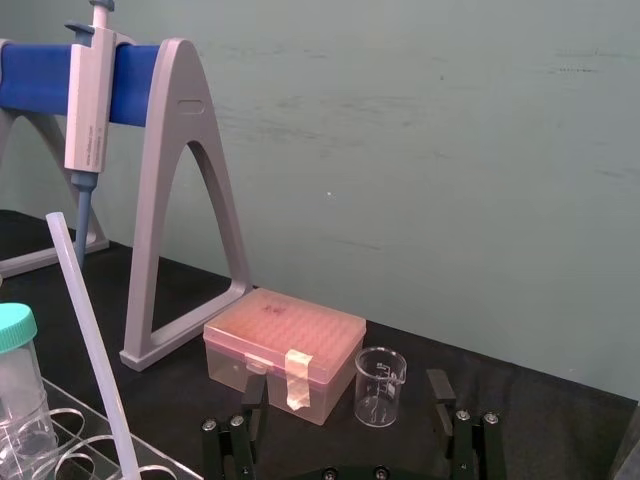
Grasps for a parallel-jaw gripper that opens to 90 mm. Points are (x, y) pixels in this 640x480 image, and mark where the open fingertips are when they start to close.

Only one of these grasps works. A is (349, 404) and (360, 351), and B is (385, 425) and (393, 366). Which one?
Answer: B

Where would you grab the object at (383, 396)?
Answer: [[348, 399], [407, 386]]

